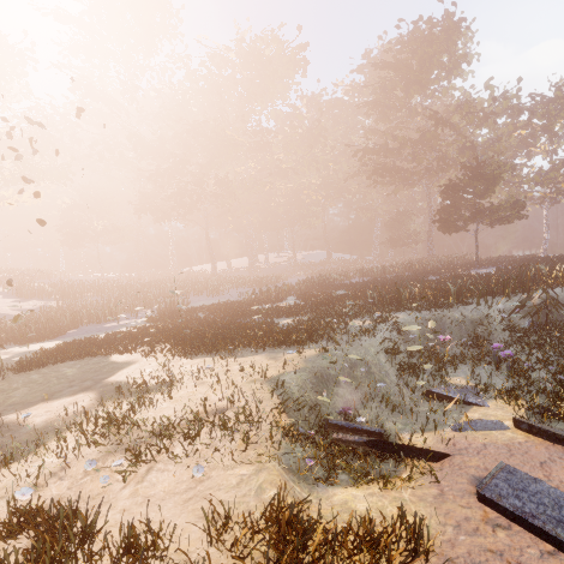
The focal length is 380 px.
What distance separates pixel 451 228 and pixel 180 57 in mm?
48120

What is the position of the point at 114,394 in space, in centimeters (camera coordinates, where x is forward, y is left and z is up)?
(1061, 474, -321)

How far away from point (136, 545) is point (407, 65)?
2035 inches

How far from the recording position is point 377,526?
5.02 m

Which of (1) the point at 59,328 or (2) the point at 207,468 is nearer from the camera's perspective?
(2) the point at 207,468

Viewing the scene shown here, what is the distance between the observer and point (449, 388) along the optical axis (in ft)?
30.3

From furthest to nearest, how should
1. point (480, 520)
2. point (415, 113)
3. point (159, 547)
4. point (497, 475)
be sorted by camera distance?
point (415, 113) > point (497, 475) > point (480, 520) > point (159, 547)

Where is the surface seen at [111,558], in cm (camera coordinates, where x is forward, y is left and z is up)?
(448, 212, -343)

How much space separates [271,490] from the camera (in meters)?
5.66

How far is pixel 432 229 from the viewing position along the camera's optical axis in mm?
49419

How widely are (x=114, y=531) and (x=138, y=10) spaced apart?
2524 inches

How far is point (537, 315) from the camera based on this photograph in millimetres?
15328

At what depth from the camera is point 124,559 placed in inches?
179

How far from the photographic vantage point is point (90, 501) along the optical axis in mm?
6307

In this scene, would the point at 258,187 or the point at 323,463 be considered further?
the point at 258,187

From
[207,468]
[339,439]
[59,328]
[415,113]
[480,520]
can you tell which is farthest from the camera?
[415,113]

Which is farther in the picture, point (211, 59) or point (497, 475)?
point (211, 59)

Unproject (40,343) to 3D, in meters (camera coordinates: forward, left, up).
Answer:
(20.40, 13.02, -3.40)

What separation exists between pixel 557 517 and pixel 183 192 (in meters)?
48.8

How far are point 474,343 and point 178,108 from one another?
2036 inches

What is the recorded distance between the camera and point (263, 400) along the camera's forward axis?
8065 millimetres

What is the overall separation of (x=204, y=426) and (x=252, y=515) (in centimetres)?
232

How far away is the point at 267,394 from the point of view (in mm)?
8297
